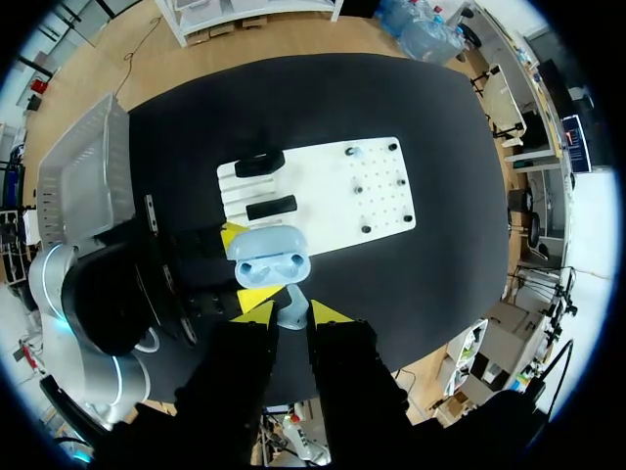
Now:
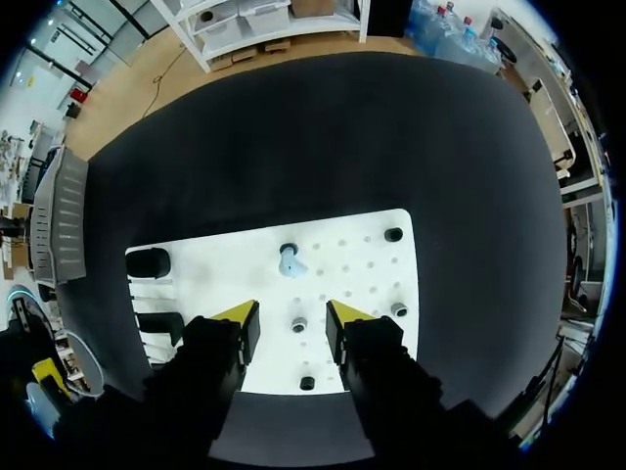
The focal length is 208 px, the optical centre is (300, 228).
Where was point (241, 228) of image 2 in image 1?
[318, 143]
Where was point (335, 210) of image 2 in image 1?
[364, 136]
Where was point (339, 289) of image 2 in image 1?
[373, 171]
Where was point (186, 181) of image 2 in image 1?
[273, 118]
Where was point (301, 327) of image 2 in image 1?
[360, 190]
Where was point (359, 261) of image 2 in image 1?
[379, 159]
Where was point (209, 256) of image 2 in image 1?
[302, 158]
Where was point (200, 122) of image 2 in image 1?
[274, 84]
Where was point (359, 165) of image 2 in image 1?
[372, 116]
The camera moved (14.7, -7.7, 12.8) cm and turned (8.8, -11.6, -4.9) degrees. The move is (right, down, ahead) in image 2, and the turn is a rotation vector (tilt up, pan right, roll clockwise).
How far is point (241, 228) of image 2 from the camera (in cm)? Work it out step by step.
In image 1: (318, 143)
Lens distortion: small
With the camera's turn undone = (318, 143) rotated by (-8.8, 11.6, 4.9) degrees = (366, 179)
Shift in x = 366 - 241 = 125 px
Pixels from centre = 366 - 300 = 66 px
Depth = (focal length · move right - pixels from centre · move ahead) / shift = (208 · 14.7 - 66 · 12.8) / 125 = (3057.6 - 844.8) / 125 = 2212.8 / 125 = 17.7 cm
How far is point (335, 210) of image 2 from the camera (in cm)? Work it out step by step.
In image 1: (364, 136)
Lens distortion: too large to triangulate
Depth by eye ≈ 16.3 cm
